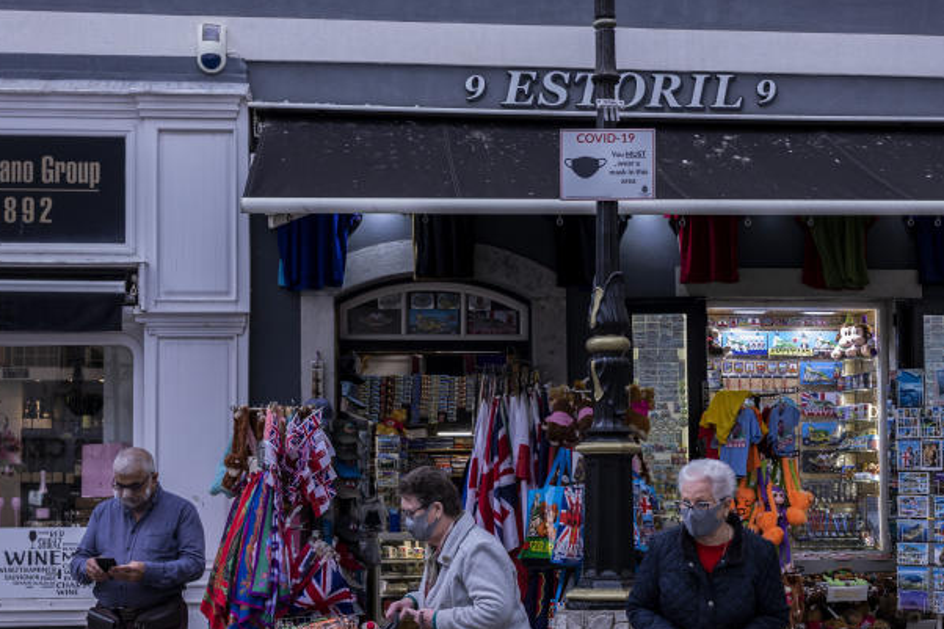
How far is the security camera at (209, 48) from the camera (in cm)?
927.3
